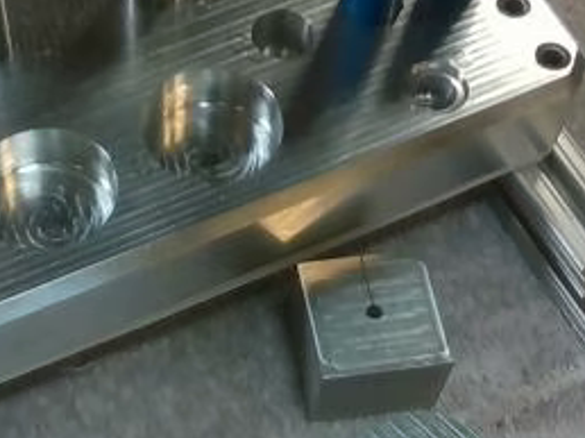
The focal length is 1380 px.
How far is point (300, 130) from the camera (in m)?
0.396
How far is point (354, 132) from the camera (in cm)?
39.7
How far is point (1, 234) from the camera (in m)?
0.381
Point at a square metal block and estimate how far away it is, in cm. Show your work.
Position in the image: (372, 341)
Edges: (301, 342), (441, 326)
Size in pixels = sqrt((441 - 301)^2 + (342 - 326)^2) = 141 px
True size: about 4.1 cm
Depth = focal length * true size / size in pixels = 1380 * 4.1 / 141 = 40.1 cm
